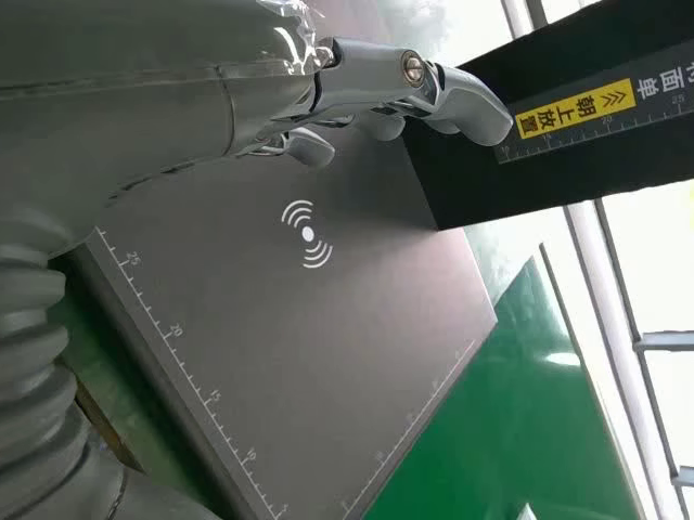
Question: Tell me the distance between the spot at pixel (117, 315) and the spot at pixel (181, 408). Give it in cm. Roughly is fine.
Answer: 6

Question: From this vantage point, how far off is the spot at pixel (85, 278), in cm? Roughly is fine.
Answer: 24

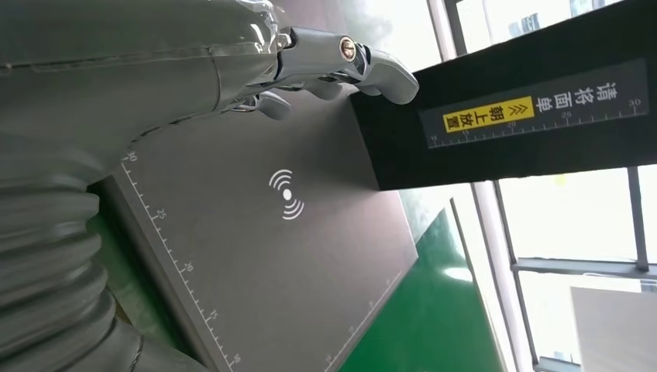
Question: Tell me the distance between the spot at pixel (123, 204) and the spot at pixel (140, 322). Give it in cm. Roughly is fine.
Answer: 9

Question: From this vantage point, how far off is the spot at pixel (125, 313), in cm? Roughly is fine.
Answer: 23

